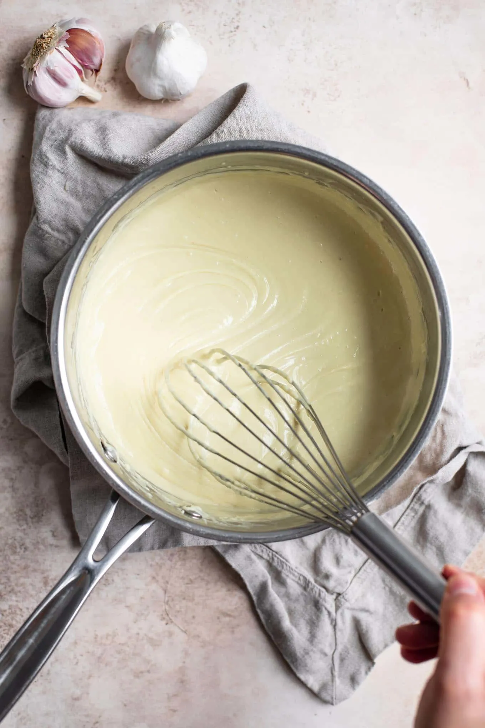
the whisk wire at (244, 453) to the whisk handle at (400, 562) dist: 4.6 in
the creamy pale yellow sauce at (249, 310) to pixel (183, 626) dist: 8.5 in
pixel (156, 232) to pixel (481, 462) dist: 10.2 in
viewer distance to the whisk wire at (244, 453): 19.1 in
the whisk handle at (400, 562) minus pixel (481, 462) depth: -7.2 in
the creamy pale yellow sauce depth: 21.4 in
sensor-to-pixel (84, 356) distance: 20.6 in
